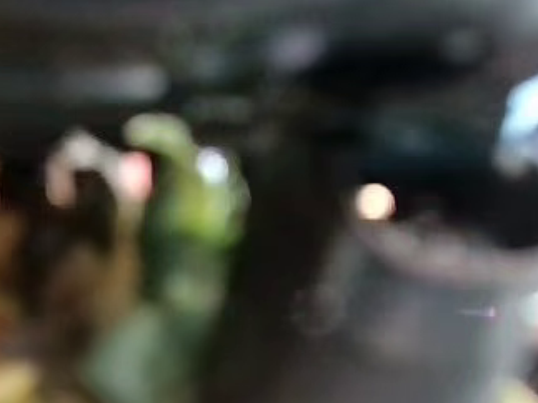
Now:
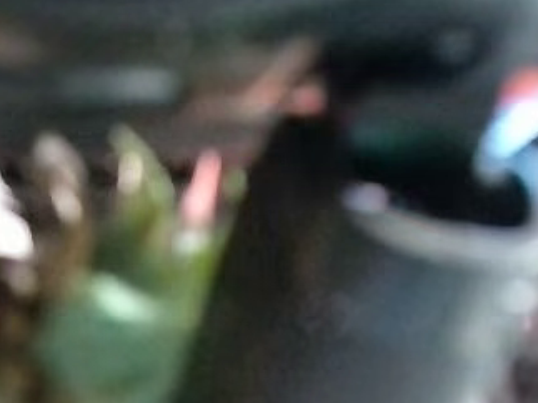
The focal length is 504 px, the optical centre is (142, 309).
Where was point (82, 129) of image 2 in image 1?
on the gripper
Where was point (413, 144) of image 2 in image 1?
on the gripper
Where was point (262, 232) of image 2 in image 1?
on the gripper
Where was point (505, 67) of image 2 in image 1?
on the gripper
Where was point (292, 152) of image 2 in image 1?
on the gripper
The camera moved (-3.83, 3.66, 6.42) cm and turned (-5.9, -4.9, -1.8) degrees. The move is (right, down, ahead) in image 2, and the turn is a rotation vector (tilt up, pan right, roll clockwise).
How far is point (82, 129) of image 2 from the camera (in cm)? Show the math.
In image 1: it moves with the camera, so can't triangulate
Depth ≈ 6.0 cm
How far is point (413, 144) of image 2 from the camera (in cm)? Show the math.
In image 1: it moves with the camera, so can't triangulate
Depth ≈ 5.2 cm
